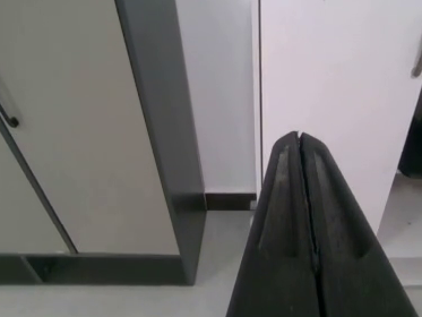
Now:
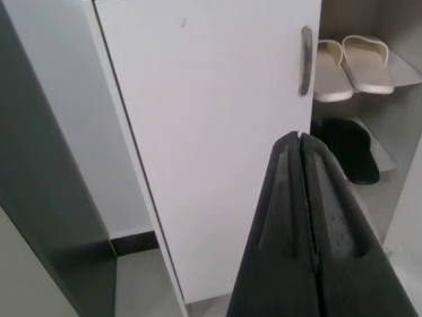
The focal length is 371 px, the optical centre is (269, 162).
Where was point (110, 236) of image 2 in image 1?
[205, 190]
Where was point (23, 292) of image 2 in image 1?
[142, 212]
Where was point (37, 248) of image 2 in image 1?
[162, 176]
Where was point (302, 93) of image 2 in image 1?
[415, 75]
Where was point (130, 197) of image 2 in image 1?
[230, 158]
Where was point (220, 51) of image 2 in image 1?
[350, 26]
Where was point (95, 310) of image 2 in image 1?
[187, 249]
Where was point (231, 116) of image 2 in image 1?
[346, 87]
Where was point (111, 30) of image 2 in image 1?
out of view
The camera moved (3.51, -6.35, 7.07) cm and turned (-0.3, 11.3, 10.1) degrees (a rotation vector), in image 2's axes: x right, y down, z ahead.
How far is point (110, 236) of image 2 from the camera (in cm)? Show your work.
Same point in image 1: (205, 190)
Lens distortion: small
Without the rotation = (205, 190) rotated by (0.3, -11.3, -10.1) degrees = (133, 208)
Parallax in y = 208 - 236 = -28 px
Pixels from centre = 208 - 162 = 46 px
Depth = (focal length × move down - pixels from centre × move ahead) / parallax = (371 × (-6.35) - 46 × 7.07) / (-28) = (-2355.85 - 325.22) / (-28) = -2681.07 / (-28) = 95.8 cm
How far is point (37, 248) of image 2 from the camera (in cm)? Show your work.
Same point in image 1: (162, 176)
Lens distortion: small
Without the rotation = (162, 176) rotated by (0.3, -11.3, -10.1) degrees = (82, 202)
Parallax in y = 202 - 248 = -46 px
Pixels from centre = 202 - 162 = 40 px
Depth = (focal length × move down - pixels from centre × move ahead) / parallax = (371 × (-6.35) - 40 × 7.07) / (-46) = (-2355.85 - 282.8) / (-46) = -2638.65 / (-46) = 57.4 cm
